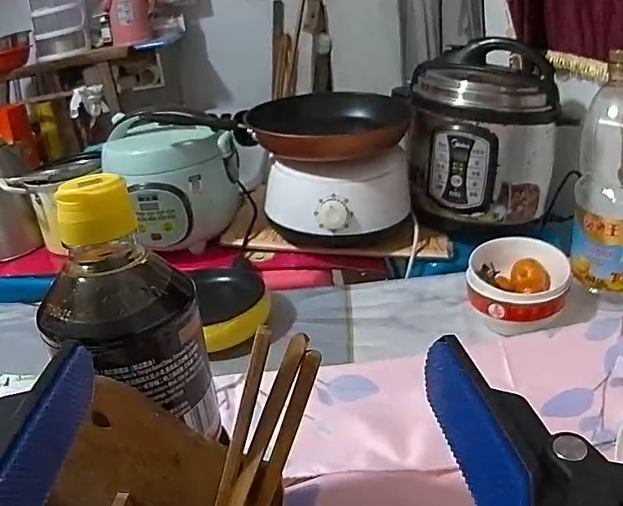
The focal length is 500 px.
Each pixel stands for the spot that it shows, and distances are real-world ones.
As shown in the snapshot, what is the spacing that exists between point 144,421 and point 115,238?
7.5 cm

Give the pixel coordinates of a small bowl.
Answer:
[518,286]

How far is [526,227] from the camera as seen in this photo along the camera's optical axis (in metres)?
0.724

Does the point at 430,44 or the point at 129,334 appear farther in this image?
the point at 430,44

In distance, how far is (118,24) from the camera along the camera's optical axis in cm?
165.8

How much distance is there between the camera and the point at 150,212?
70.8 cm

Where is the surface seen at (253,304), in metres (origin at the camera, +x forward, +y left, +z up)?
(0.556, 0.064, -0.057)

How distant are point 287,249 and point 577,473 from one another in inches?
27.11

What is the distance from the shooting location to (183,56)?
2079 millimetres

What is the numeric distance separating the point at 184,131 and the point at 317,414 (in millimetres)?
485

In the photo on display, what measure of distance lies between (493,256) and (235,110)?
188.2cm

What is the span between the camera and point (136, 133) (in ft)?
2.391

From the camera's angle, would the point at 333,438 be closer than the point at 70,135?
Yes

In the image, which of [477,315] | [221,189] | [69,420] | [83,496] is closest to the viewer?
[69,420]

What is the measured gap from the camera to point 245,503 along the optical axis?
187 millimetres

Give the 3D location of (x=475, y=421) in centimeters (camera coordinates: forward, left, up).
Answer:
(10.0, -3.6, -3.7)

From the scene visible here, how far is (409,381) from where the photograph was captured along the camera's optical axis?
17.32 inches

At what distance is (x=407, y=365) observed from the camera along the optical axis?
1.506 feet
